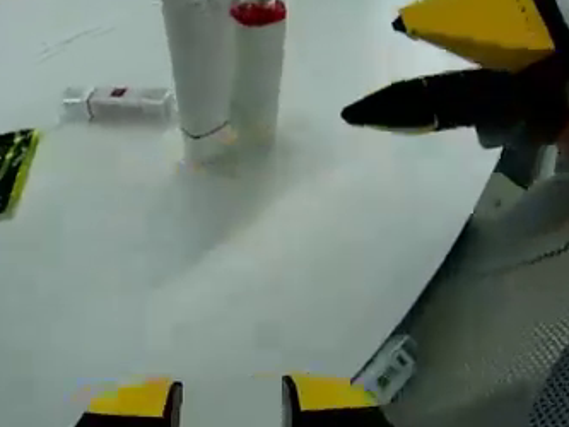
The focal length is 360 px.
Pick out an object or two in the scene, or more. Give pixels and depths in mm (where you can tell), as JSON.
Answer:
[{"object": "red collar", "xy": [258, 14], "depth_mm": 228}, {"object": "grey mesh chair", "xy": [559, 368]}, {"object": "round white table", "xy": [81, 265], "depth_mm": 228}]

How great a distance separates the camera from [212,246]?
0.834 feet

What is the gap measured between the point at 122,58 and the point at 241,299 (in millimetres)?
357

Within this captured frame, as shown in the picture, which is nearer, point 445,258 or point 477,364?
point 477,364

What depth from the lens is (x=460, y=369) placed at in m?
0.21

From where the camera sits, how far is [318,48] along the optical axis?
0.46m

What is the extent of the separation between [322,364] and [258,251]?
0.09m

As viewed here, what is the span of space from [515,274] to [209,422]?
0.24m

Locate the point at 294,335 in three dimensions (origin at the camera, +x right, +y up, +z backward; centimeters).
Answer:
(0.9, -7.8, -22.4)

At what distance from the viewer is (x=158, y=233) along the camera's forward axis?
10.02 inches

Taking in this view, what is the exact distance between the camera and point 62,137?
30.5 cm

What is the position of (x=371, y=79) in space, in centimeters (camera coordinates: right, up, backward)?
(11.6, 16.6, -42.8)

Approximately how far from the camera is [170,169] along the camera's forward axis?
11.54 inches

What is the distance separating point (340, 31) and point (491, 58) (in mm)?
488

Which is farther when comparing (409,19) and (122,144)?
(122,144)

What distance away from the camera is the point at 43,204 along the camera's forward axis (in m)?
0.26

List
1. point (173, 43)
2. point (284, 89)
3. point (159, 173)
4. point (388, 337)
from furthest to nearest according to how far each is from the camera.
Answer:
1. point (284, 89)
2. point (159, 173)
3. point (388, 337)
4. point (173, 43)

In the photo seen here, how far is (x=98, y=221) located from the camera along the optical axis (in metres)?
0.25
